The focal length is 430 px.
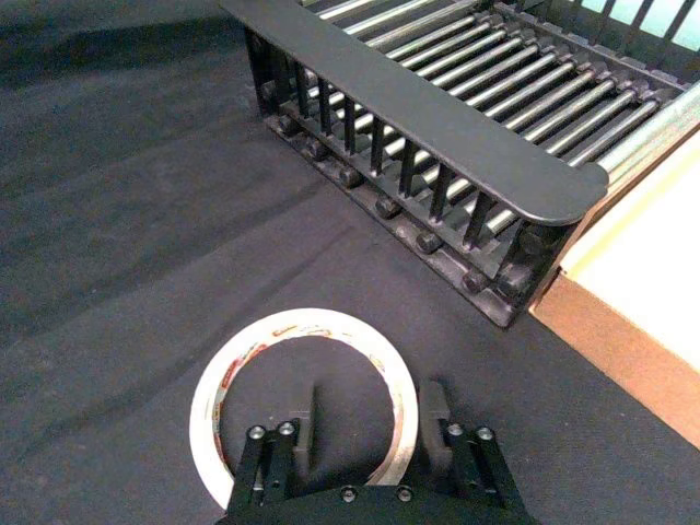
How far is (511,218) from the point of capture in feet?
0.77

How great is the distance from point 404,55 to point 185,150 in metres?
0.18

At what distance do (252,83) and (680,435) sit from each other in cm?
33.9

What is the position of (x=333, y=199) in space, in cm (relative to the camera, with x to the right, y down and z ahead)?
(-1.2, -4.1, 25.7)

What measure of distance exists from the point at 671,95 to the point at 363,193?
23.0 cm

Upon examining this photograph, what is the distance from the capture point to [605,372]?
19.3 centimetres

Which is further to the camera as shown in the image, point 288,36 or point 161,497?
point 288,36

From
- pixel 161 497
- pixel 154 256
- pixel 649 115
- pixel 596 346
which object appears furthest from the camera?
pixel 649 115

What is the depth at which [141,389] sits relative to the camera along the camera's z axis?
0.19 metres

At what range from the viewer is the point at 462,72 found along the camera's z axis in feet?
1.04

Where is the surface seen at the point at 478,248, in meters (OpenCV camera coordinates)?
(0.060, -0.010, 0.206)

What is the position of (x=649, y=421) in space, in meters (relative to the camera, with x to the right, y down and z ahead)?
(0.125, 0.064, 0.180)

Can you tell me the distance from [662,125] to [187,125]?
278 mm

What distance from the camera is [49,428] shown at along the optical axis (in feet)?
0.60

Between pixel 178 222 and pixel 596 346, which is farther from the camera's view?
pixel 178 222

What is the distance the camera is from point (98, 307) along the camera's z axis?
21.6cm

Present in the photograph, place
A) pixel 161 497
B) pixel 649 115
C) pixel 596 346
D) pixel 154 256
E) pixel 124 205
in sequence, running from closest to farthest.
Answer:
1. pixel 161 497
2. pixel 596 346
3. pixel 154 256
4. pixel 124 205
5. pixel 649 115

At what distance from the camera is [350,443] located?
17.6 cm

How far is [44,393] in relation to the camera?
191mm

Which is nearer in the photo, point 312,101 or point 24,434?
point 24,434

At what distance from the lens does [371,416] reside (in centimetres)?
18.3

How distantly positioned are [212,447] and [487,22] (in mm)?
375

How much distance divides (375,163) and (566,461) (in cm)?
16.5
